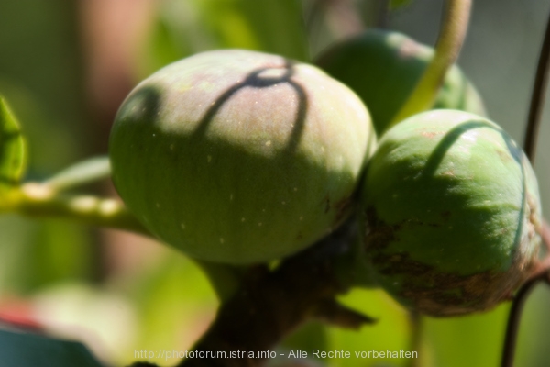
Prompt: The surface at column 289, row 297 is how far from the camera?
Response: 20.1 centimetres

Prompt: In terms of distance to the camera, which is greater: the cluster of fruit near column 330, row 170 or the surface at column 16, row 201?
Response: The surface at column 16, row 201

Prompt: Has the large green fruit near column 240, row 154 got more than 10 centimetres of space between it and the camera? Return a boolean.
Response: True

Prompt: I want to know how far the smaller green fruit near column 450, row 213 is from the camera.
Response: 17.1 centimetres

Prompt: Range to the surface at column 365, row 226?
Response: 18.1 centimetres

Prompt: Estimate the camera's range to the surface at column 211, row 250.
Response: 17.8 centimetres

